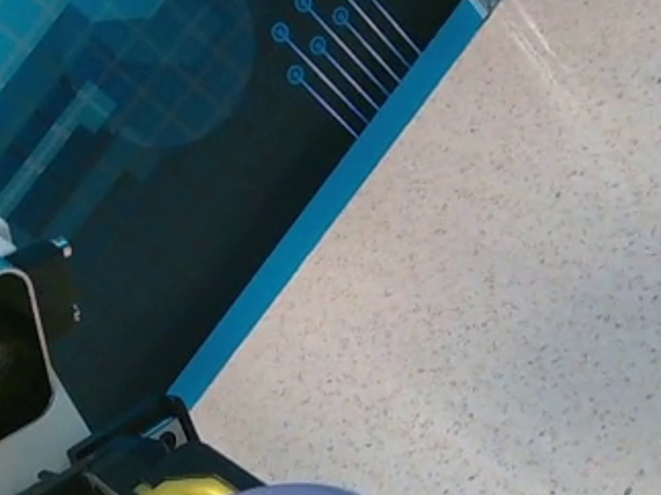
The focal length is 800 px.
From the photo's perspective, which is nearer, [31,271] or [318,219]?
[31,271]

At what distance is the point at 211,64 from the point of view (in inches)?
29.67

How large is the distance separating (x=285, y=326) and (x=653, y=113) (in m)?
0.334

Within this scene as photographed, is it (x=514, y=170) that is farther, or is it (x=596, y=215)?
(x=514, y=170)

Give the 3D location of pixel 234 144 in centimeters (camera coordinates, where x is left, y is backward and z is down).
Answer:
(9.5, -78.1, -10.0)

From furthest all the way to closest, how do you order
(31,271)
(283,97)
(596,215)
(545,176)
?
(283,97), (545,176), (596,215), (31,271)

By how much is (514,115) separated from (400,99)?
18.0cm

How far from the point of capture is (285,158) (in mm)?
813

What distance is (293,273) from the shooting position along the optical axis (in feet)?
2.518

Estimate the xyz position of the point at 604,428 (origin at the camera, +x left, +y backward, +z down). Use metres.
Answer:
(-0.150, -0.455, 0.101)

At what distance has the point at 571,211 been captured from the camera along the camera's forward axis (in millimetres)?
572

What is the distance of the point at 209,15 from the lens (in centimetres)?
74.3

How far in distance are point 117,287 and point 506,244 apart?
0.366 meters

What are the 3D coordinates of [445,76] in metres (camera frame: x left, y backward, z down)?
(-0.107, -0.791, -0.162)

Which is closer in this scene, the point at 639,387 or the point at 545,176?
the point at 639,387

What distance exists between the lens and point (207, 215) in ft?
2.569

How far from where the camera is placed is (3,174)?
0.677 m

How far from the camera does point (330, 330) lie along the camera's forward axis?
666 millimetres

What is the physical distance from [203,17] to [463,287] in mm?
352

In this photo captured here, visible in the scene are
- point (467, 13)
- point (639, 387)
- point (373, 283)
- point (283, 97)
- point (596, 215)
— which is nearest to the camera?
point (639, 387)

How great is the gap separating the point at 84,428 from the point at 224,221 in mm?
599

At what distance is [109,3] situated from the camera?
27.32 inches

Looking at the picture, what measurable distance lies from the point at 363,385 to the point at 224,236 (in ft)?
0.856
